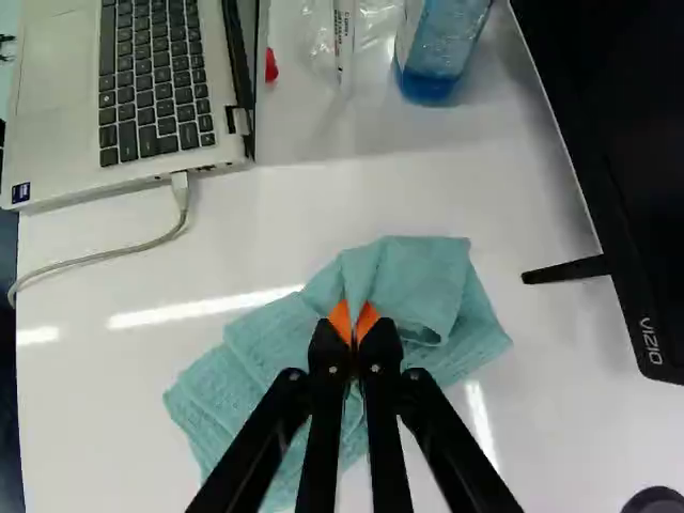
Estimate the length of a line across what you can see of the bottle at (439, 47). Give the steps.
Actual span: about 7.1 cm
Endpoints: (395, 35), (470, 56)
Span in the image = sqrt((470 - 395)^2 + (56 - 35)^2) = 78 px
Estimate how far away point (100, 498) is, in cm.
18.5
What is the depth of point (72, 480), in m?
0.19
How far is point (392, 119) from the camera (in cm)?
25.6
